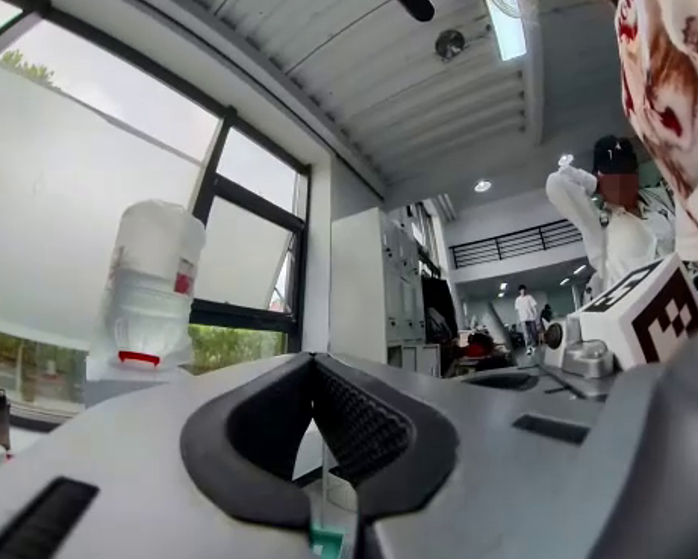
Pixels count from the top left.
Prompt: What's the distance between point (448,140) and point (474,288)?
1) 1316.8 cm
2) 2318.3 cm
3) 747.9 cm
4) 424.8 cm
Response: 3) 747.9 cm

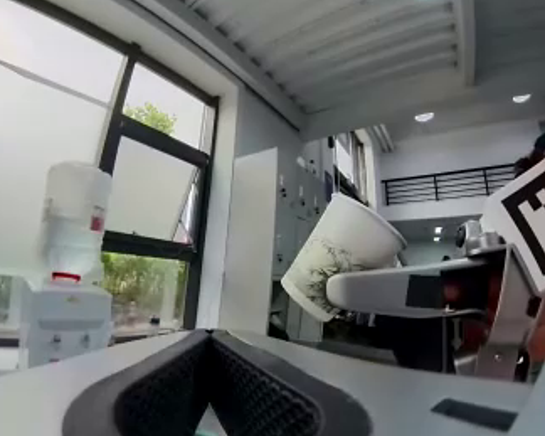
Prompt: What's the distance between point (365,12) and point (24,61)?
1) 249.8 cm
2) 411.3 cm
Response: 1) 249.8 cm

